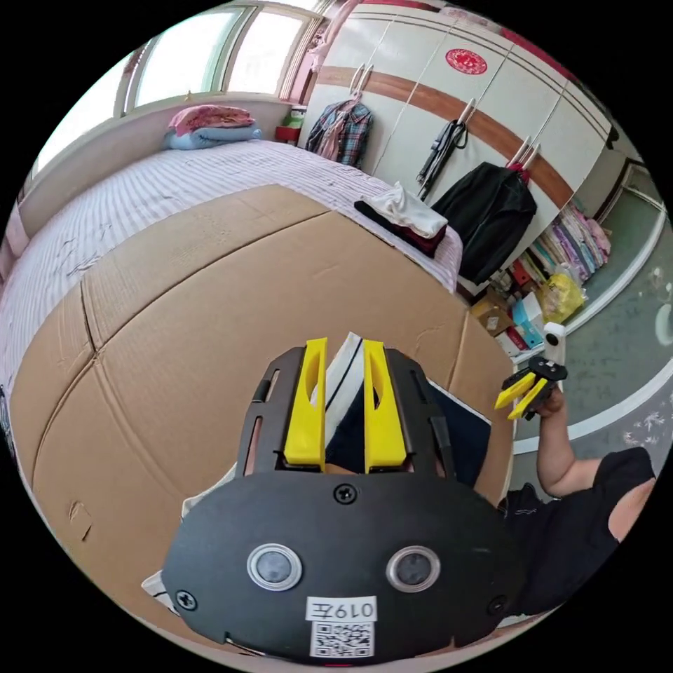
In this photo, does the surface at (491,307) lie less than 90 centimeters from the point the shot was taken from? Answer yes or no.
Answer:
no
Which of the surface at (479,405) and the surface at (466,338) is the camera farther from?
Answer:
surface at (466,338)
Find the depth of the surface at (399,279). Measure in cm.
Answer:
49.7
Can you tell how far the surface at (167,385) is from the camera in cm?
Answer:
21.8
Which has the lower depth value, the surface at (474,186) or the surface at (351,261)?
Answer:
surface at (351,261)
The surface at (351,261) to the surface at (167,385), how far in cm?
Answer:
46.1
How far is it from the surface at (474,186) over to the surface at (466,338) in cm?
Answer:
157.4
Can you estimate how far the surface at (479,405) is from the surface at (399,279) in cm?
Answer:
37.9
